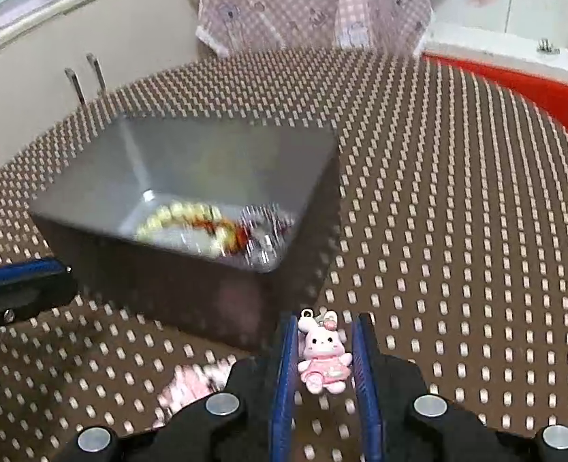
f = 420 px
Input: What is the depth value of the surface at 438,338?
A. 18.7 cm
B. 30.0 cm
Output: A
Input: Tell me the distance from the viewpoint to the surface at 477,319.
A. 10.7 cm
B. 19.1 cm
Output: B
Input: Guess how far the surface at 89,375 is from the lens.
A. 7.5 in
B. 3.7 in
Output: A
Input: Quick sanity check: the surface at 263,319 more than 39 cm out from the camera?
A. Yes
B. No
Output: B
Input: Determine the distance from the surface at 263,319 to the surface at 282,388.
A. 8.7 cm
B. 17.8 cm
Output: A
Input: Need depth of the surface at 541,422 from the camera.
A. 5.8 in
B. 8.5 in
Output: A
